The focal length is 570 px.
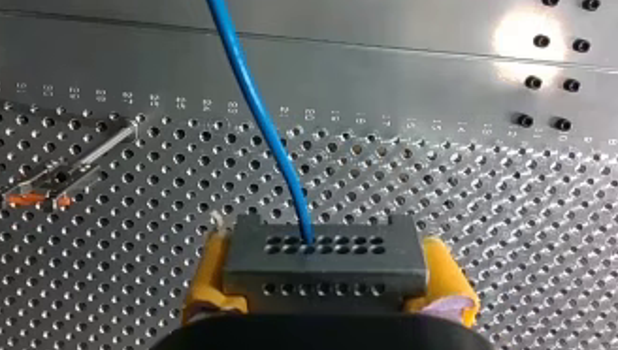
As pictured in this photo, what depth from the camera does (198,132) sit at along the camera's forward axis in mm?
445

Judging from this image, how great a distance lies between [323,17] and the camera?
0.418 meters

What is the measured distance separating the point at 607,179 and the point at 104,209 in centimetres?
40.8

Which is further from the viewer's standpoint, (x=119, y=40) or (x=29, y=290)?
(x=29, y=290)

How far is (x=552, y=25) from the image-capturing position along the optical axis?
419mm

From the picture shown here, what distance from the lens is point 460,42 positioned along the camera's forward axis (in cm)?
42.3

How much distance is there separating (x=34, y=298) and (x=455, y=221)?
36.2 cm

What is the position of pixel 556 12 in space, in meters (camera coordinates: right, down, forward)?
(0.182, -0.120, 0.416)

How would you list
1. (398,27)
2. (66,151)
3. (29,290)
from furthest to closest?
(29,290) > (66,151) > (398,27)

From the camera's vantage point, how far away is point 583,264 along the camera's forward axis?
18.94 inches

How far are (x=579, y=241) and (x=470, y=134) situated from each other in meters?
0.135

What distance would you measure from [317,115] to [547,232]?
215mm

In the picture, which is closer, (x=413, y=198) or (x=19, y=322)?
(x=413, y=198)

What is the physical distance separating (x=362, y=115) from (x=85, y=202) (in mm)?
234

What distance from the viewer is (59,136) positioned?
1.467 ft

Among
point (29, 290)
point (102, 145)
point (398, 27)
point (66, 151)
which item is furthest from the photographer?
point (29, 290)

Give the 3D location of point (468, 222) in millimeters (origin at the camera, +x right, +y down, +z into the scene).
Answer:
(132, 40, 468)

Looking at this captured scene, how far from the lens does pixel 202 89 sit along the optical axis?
1.428ft

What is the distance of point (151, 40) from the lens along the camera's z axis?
0.424 metres

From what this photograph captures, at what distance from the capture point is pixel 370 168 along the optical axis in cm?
45.4

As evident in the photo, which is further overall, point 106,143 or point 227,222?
point 227,222

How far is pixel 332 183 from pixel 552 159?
6.95 inches

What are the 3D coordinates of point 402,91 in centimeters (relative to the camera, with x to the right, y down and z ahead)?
(7.2, -6.4, 43.5)
